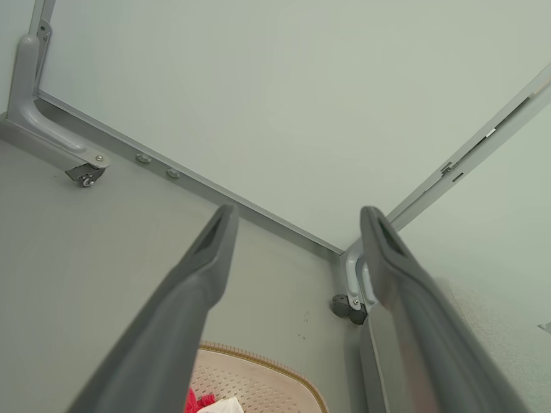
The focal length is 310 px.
Q: If you measured from the camera, would pixel column 484, row 26 or pixel column 409, row 335 be closer?
A: pixel column 409, row 335
Q: How far away from the viewer does pixel column 377, row 246 sit? Roughly is fine.
A: about 88 mm
Q: Could you check if pixel column 264, row 121 is closer to the camera than 400 mm? Return a boolean.
A: false
Q: What's the depth to pixel column 516, row 176? Roughly is fine.
A: about 791 mm
